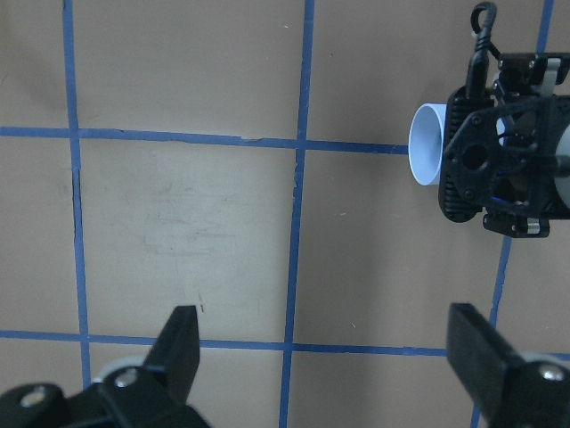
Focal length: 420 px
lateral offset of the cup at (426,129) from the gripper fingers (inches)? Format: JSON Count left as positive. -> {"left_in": -4.7}
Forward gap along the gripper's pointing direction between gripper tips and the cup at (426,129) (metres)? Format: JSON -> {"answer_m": 0.293}
